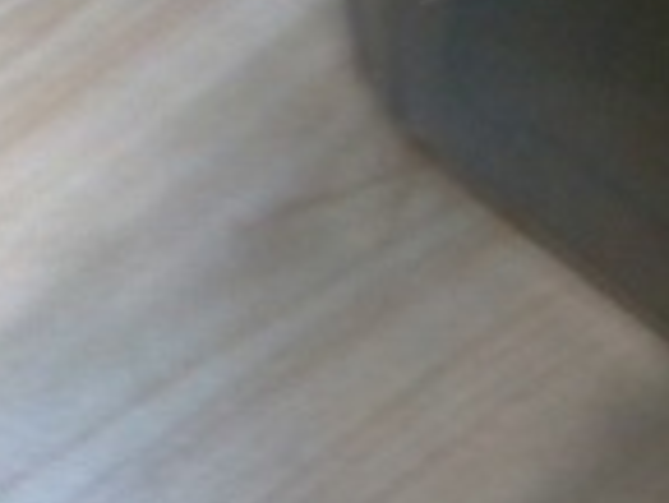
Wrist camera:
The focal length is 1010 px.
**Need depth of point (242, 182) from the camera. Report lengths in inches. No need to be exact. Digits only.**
7

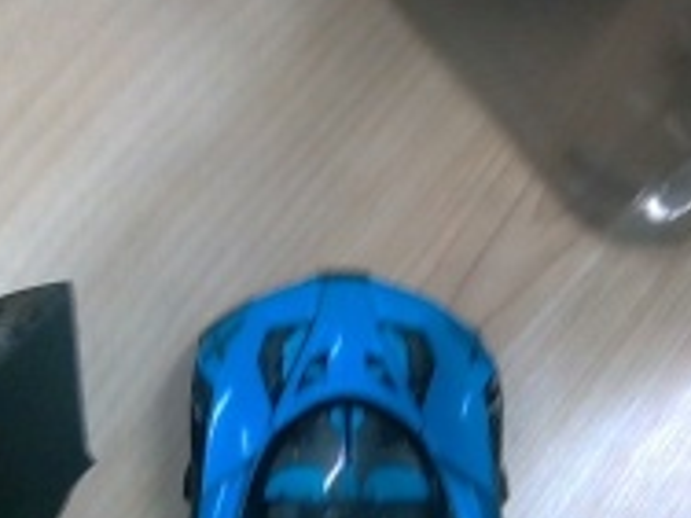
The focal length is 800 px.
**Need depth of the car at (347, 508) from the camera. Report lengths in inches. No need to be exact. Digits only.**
6

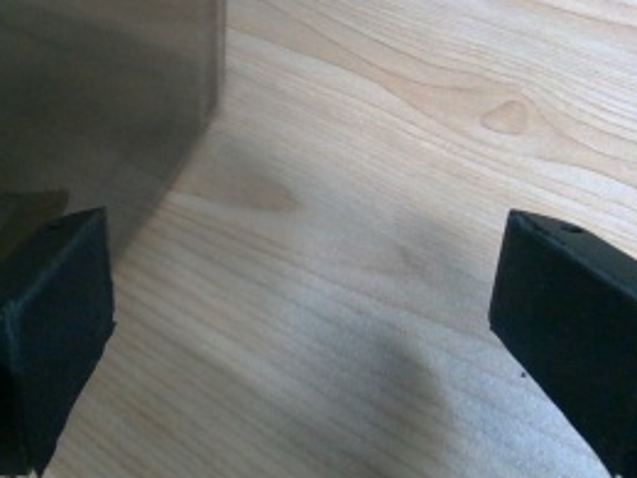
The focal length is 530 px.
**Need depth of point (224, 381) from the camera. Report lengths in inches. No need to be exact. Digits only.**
5

